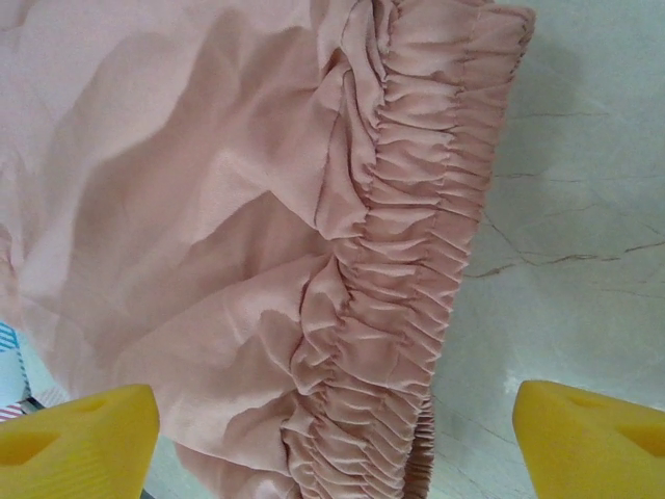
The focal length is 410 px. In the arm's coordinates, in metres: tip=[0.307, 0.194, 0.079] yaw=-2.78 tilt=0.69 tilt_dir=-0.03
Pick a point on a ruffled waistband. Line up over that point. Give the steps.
Ruffled waistband: at (416, 261)
Going straight down, the gripper lands at: (376, 372)
Offset right in the image: about 0.006 m
Offset up in the image: about 0.030 m
Image right, in the arm's axes = (cos(yaw), sin(yaw)) = (cos(-2.78), sin(-2.78)) = (-0.935, -0.354)
Image up, in the arm's axes = (-sin(yaw), cos(yaw)) = (0.354, -0.935)
Move = offset right * image right + offset up * image up = 0.006 * (-0.935, -0.354) + 0.030 * (0.354, -0.935) = (0.005, -0.030) m
New position = tip + move = (0.307, 0.194) + (0.005, -0.030) = (0.312, 0.164) m
Distance to move = sqrt(0.005^2 + (-0.030)^2) = 0.030 m
Already lined up (within 0.02 m)? 0.030 >= 0.02, so no
